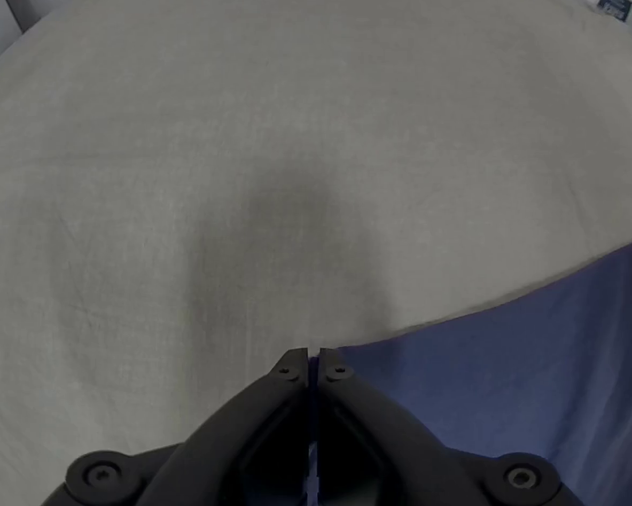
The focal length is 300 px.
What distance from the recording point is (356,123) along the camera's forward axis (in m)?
0.185

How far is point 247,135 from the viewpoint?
18.0 cm

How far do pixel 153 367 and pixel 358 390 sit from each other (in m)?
0.103

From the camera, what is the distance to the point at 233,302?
14.2 cm

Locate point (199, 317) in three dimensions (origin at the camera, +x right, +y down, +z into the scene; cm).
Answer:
(-5.6, 3.2, 13.9)

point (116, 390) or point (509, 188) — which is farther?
point (509, 188)

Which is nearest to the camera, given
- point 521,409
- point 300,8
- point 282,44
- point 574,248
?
point 521,409

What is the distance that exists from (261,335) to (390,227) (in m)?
0.085

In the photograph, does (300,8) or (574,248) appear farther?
(300,8)

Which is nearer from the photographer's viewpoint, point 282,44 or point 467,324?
point 467,324

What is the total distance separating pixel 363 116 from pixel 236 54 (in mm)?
135

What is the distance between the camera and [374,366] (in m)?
0.128

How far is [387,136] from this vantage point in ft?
0.593

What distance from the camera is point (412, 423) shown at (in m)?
0.067

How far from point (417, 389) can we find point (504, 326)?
55 millimetres

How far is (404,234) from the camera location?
0.156 metres

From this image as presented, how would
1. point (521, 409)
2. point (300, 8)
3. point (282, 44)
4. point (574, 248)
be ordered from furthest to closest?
point (300, 8), point (282, 44), point (574, 248), point (521, 409)

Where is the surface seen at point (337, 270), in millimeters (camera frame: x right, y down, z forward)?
(10, 9, 148)

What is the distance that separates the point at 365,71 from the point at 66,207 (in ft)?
0.805

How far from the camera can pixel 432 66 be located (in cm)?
21.5

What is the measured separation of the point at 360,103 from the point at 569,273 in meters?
0.181

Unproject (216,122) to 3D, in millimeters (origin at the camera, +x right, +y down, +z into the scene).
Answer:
(-68, -88, 185)

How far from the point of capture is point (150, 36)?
0.247 metres
